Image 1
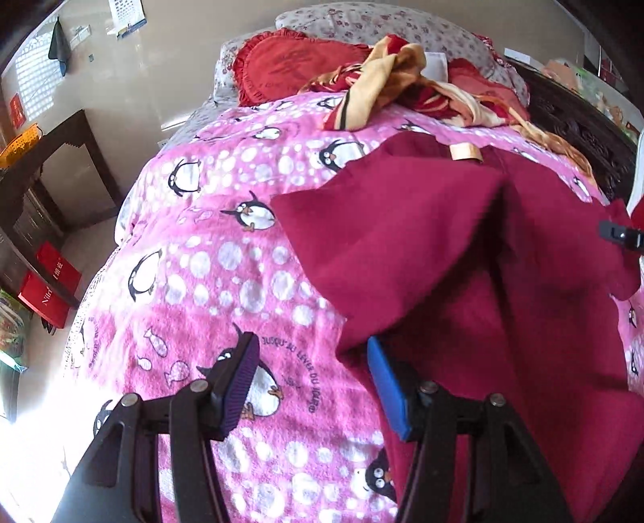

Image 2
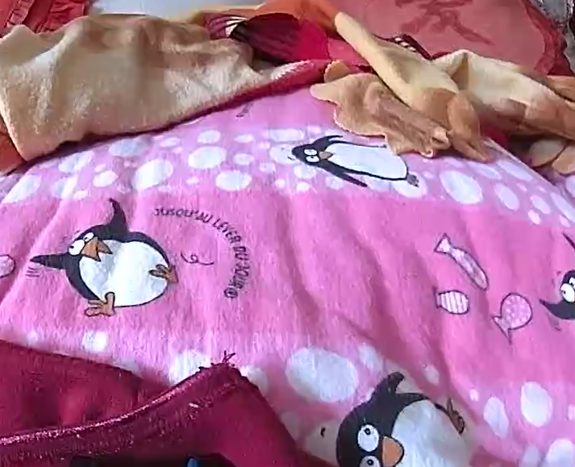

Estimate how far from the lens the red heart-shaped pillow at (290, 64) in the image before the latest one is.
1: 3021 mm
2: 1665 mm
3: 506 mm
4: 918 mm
3
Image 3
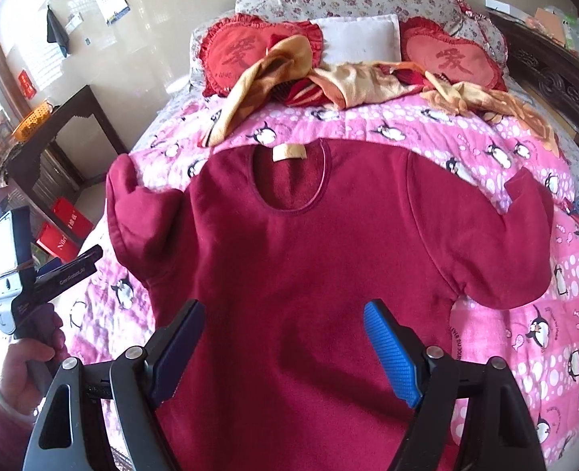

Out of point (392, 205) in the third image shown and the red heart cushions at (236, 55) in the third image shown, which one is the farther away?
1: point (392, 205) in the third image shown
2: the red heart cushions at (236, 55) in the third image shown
2
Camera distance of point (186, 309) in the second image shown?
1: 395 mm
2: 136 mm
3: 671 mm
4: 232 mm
2
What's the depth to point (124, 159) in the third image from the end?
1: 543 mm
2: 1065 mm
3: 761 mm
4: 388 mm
2
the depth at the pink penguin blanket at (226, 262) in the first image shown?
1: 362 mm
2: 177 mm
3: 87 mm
2
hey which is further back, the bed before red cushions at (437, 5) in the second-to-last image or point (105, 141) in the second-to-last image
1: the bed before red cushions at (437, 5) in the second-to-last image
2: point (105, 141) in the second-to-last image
1
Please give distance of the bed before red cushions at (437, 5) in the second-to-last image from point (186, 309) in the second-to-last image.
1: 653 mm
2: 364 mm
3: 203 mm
1
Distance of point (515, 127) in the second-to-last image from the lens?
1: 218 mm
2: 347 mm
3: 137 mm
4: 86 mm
2
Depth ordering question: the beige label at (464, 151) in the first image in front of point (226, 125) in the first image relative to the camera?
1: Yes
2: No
1
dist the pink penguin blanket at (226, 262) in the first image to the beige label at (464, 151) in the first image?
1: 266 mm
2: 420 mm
1
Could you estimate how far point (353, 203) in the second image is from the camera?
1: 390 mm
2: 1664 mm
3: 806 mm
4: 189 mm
4
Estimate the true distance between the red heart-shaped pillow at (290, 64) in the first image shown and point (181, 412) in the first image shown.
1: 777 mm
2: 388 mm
1
